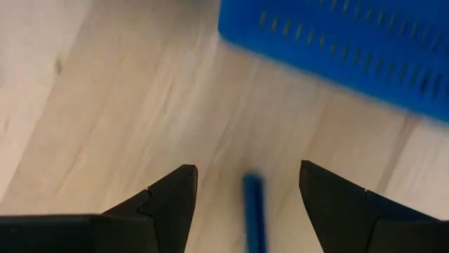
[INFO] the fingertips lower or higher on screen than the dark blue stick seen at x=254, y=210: higher
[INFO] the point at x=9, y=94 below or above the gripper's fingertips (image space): above
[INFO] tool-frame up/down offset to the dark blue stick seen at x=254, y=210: 3.0cm down
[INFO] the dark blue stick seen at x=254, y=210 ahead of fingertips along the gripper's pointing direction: 0.7cm
